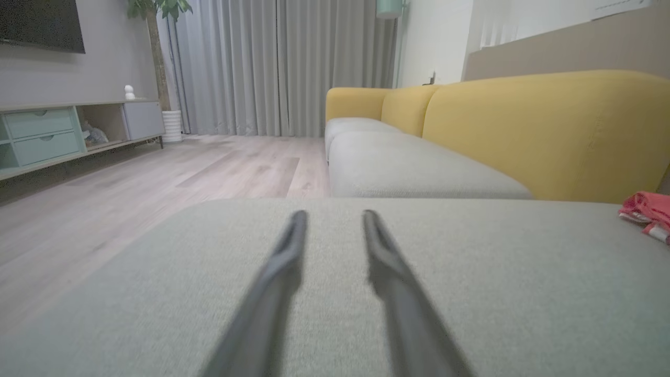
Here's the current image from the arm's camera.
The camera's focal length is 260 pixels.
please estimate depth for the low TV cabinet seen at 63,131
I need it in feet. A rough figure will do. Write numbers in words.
Five feet.
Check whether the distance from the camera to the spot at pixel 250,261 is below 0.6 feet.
No.
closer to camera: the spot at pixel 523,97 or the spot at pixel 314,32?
The spot at pixel 523,97.
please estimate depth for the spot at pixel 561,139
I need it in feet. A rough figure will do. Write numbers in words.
Two feet.
